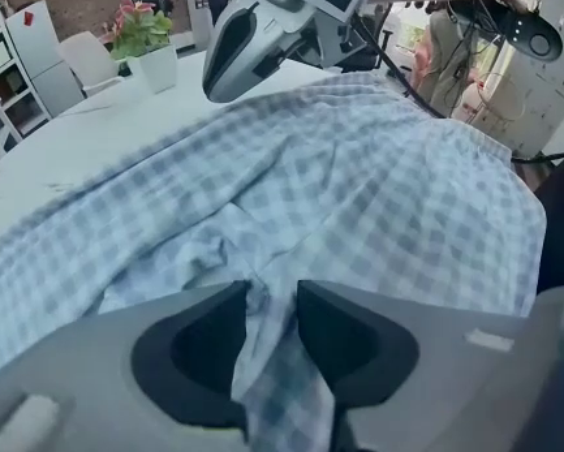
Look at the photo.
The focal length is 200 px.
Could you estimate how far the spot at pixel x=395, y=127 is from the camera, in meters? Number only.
0.197
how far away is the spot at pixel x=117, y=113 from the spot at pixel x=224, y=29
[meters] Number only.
0.213
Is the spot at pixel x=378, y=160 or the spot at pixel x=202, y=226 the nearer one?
spot at pixel x=202, y=226
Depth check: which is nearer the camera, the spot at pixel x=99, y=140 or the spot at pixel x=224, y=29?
spot at pixel x=224, y=29
